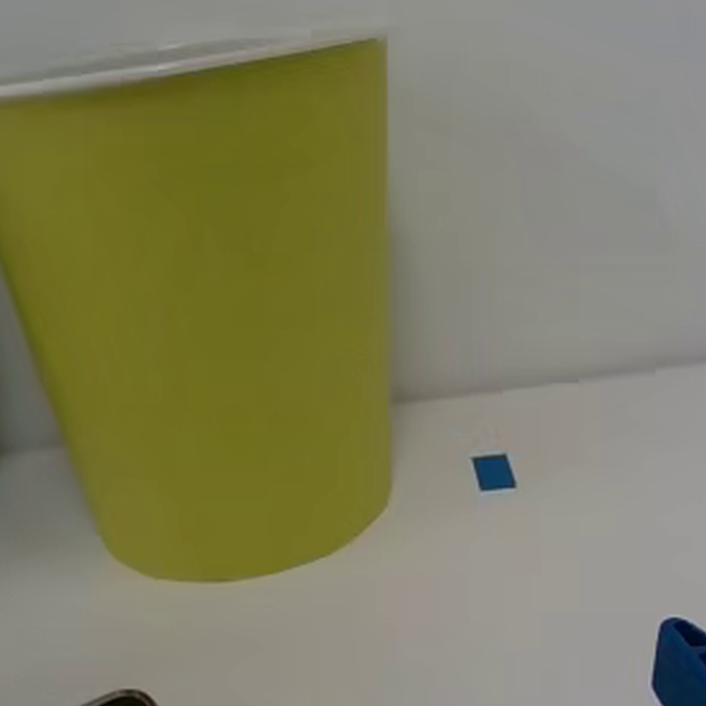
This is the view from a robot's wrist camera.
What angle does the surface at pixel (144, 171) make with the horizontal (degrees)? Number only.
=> 79
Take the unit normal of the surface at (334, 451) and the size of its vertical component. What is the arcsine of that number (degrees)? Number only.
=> 5
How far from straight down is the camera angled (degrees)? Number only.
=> 69
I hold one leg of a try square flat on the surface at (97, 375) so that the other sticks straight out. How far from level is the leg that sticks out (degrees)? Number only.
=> 5
